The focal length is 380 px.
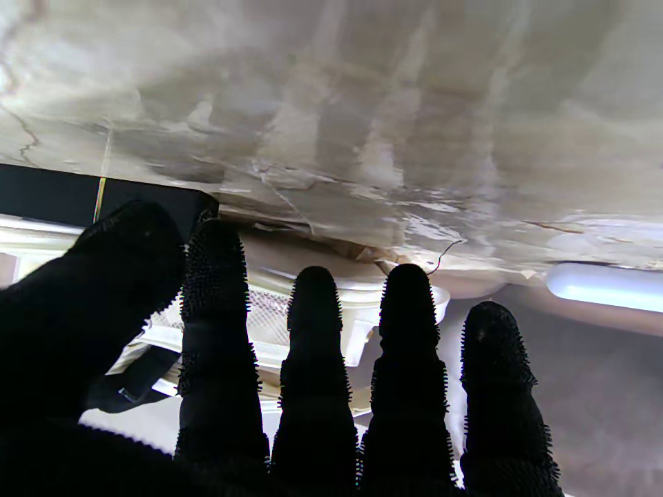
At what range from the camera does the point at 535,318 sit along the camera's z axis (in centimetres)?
45.9

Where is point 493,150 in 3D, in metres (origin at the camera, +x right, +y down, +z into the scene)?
(0.022, -0.014, 0.053)

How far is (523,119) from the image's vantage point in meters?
0.044

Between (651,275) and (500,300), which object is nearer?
(651,275)

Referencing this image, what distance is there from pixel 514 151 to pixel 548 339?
472 mm

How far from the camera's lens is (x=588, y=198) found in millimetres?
68

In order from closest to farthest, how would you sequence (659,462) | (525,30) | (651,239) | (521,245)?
(525,30), (651,239), (521,245), (659,462)

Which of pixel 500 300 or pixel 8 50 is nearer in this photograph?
pixel 8 50

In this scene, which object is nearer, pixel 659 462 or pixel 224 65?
pixel 224 65

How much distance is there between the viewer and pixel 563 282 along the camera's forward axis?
0.478 ft

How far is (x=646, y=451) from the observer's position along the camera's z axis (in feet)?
1.246

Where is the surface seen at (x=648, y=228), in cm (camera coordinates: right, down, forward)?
(6.9, -0.4, 8.3)

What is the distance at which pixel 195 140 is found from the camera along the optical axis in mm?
70

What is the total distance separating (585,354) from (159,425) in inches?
25.16

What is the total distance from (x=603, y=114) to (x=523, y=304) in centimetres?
48.4

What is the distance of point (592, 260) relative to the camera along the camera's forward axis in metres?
0.139

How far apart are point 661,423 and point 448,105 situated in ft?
1.665

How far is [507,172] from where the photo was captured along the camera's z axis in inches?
2.42

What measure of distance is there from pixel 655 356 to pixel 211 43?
0.527 meters

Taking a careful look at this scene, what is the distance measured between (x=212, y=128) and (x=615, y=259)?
13.4 cm

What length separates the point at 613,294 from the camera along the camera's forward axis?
0.453 feet

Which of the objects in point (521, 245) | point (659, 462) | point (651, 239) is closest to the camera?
point (651, 239)

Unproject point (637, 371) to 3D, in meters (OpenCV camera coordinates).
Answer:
(0.328, 0.131, 0.403)
